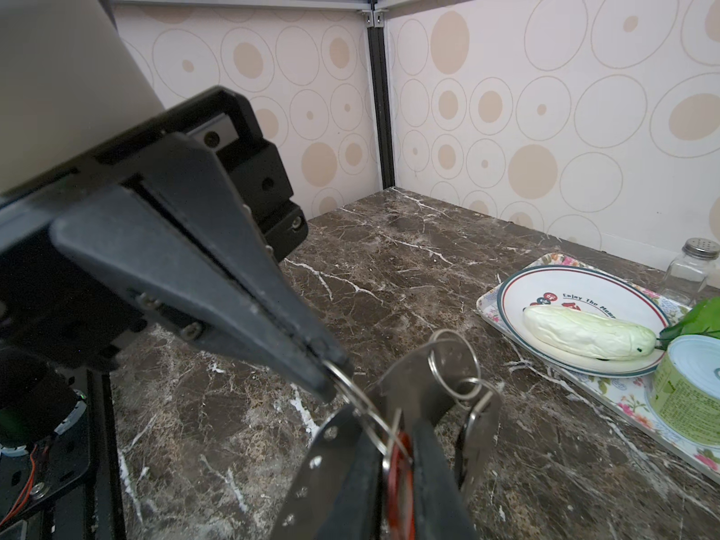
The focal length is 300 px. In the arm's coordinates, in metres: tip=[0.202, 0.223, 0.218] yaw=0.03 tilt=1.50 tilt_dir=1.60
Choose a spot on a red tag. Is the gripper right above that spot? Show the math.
Red tag: pixel (401, 468)
Where the gripper would land: (398, 440)
Error right in the image ≈ 0.002 m
Error up in the image ≈ -0.014 m
Image right, in the arm's axes = (cos(yaw), sin(yaw)) = (cos(0.03), sin(0.03)) = (1.000, 0.030)
Image up, in the arm's axes = (-sin(yaw), cos(yaw)) = (-0.030, 1.000)
Move = error right × image right + error up × image up = 0.002 × (1.000, 0.030) + (-0.014) × (-0.030, 1.000) = (0.002, -0.014) m
Goal = tip + move = (0.202, 0.223) + (0.002, -0.014) = (0.204, 0.209) m
Length of the move = √(0.002² + (-0.014)²) = 0.014 m
Lined up (within 0.02 m)? 0.014 < 0.02, so yes
